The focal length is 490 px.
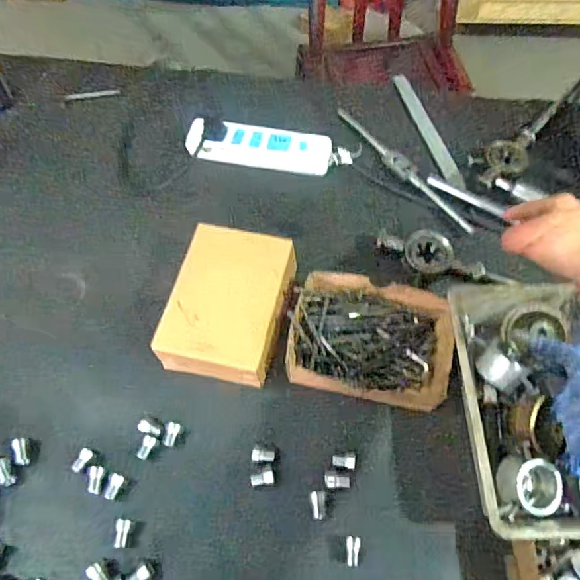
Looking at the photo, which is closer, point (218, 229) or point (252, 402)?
point (252, 402)

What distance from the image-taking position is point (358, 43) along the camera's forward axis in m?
1.317

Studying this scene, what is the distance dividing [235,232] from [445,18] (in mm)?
1042

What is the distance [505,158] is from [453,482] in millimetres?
455

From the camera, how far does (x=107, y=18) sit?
177.7 cm

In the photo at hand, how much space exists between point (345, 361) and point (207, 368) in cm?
14.9

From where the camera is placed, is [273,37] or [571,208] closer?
[571,208]

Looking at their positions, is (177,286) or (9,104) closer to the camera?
(177,286)

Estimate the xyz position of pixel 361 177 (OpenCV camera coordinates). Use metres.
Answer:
(0.101, -0.160, 0.687)

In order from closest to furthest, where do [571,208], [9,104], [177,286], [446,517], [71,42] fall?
[571,208] → [446,517] → [177,286] → [9,104] → [71,42]

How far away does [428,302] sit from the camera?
0.561 metres

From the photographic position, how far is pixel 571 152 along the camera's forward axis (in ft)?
2.447

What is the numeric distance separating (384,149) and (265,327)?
34.9 cm

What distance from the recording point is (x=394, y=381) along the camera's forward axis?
532mm

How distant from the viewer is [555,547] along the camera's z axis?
1.414 ft

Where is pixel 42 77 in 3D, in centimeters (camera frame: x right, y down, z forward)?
(-41.0, -35.2, 80.5)

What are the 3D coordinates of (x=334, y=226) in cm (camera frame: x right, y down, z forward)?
(6.2, -8.9, 68.4)

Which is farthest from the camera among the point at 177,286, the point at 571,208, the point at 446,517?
the point at 177,286

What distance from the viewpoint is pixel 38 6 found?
1689mm

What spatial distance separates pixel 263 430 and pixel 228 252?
0.201 meters

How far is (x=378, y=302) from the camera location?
1.843 feet

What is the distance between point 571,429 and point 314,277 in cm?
29.9

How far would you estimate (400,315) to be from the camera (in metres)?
0.557
